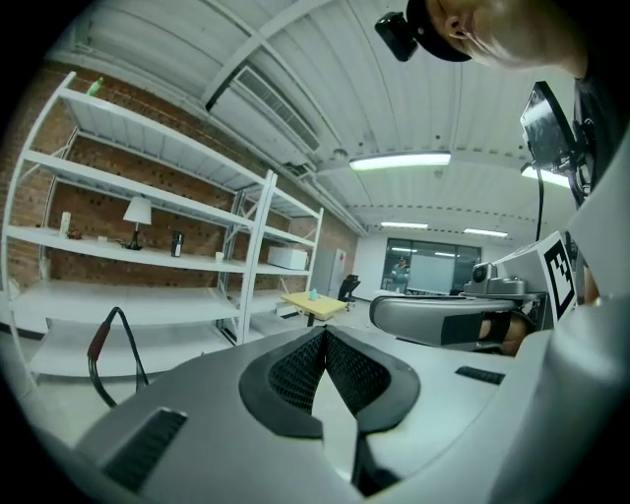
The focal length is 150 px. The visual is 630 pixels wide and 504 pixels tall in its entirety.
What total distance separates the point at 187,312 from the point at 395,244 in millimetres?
6093

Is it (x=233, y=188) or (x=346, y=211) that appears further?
(x=346, y=211)

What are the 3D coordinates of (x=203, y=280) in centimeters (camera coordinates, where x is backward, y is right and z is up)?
(-149.3, -141.2, -31.0)

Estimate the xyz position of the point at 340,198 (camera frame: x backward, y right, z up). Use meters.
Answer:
(-3.810, 0.493, 1.491)

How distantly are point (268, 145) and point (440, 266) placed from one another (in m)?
6.137

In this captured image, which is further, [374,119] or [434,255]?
[434,255]

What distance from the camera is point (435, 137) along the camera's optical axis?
4.283 ft

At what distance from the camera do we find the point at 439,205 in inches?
113.65

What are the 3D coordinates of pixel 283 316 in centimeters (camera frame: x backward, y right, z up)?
(-266.1, -73.3, -118.7)

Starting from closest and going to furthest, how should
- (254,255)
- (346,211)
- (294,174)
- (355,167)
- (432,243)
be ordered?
(254,255) → (355,167) → (294,174) → (346,211) → (432,243)

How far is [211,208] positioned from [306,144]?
55.54 inches

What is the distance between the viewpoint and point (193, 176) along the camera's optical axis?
4.007 feet

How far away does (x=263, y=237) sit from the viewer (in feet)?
7.173

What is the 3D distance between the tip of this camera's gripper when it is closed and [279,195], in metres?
1.678

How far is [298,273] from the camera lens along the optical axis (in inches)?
78.08

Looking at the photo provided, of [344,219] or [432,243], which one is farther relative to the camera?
[432,243]

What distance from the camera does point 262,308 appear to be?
1532 millimetres

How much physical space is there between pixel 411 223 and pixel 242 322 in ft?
13.721

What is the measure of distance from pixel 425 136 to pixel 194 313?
10.197 ft

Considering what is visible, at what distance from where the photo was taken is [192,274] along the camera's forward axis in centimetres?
138.2

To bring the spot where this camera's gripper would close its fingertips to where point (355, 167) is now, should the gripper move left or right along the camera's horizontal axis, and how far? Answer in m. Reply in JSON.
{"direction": "right", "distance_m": 0.458}

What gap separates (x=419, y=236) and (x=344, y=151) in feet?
16.082

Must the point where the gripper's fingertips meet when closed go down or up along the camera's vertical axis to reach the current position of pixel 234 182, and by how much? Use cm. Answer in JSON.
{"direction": "up", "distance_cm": 84.9}

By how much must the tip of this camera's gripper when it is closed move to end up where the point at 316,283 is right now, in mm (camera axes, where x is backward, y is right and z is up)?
(-3030, -117, -565)

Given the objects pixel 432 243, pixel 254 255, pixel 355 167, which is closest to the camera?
pixel 254 255

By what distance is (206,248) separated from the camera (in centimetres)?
150.4

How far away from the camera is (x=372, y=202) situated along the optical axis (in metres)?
3.641
